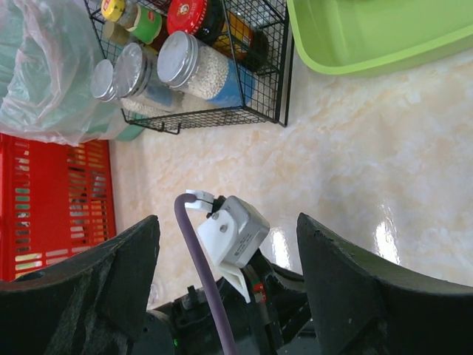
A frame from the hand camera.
How much does the wrist need to advance for the fingertips to be even with the lime green plastic tub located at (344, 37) (mm)? Roughly 310 mm
Sighting down the gripper, is the rack located at (267, 15) within 30 mm of that line? (yes/no) No
Is 600 mm more than the distance from the fingertips to the red-lidded jar located at (197, 18)? (yes/no) Yes
